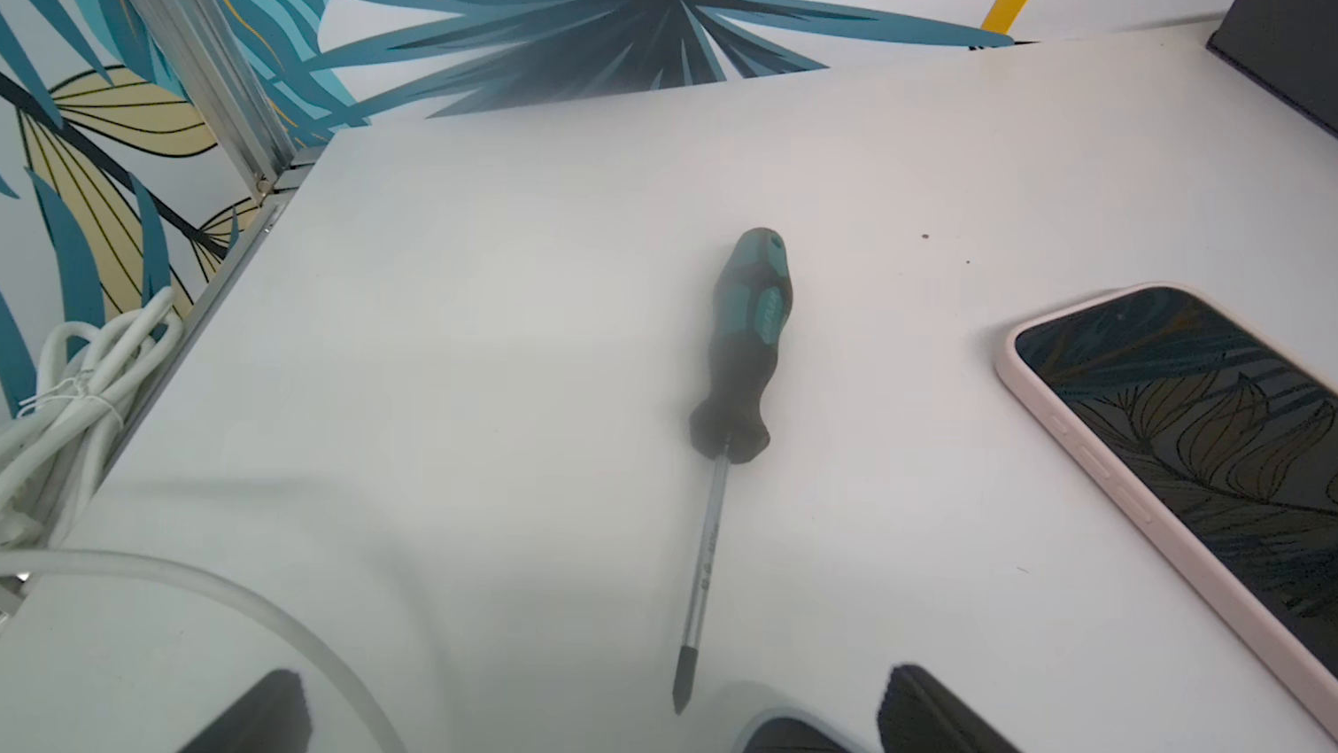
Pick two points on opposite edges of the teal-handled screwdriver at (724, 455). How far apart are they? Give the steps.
Real size: about 16.5 cm
Opposite edges: (681, 709), (763, 228)
Size in the image = sqrt((763 - 681)^2 + (709 - 228)^2) = 488 px
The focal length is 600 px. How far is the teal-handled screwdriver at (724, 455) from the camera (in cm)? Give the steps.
Depth = focal length * real size / size in the image = 600 * 16.5 / 488 = 20.3 cm
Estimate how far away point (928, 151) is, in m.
0.30
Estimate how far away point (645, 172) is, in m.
0.33
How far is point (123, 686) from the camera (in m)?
0.19
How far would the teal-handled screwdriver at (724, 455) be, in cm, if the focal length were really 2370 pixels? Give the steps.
Depth = focal length * real size / size in the image = 2370 * 16.5 / 488 = 80.1 cm
